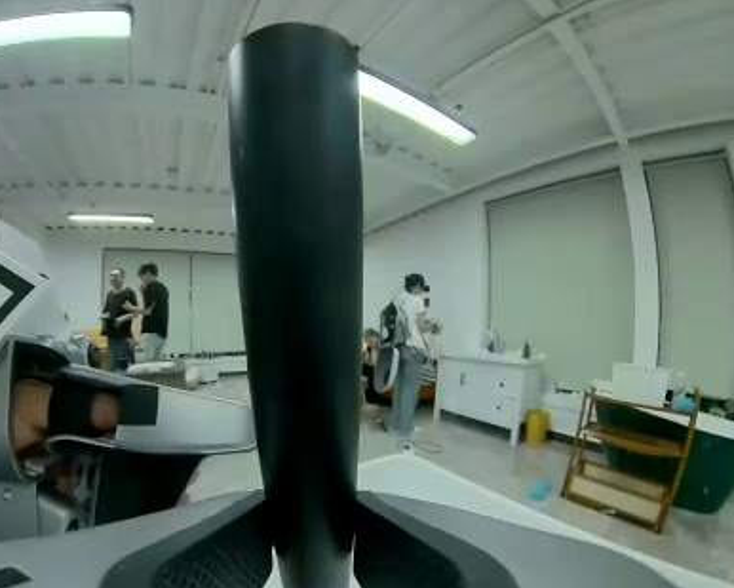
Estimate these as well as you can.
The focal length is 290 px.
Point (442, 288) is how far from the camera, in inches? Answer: 149.6 inches.
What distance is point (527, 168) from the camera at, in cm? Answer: 301.6 centimetres.
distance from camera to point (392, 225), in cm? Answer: 460.4 centimetres.
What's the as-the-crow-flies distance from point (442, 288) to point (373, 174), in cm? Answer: 165.4 centimetres.
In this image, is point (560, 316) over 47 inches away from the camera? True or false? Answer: True.
